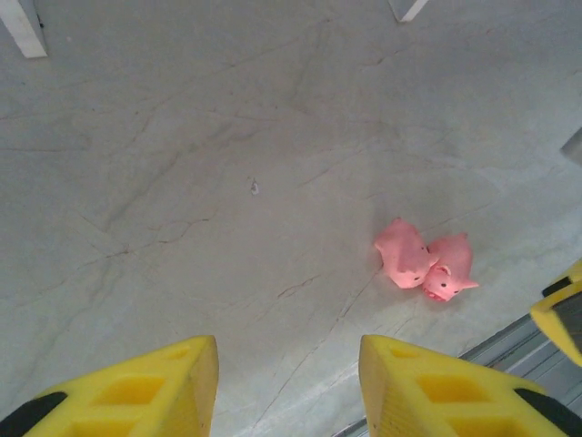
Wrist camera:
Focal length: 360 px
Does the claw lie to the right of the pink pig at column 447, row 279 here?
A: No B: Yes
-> A
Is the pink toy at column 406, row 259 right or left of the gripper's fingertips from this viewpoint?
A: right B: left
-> A
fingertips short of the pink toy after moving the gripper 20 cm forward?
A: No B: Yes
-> A
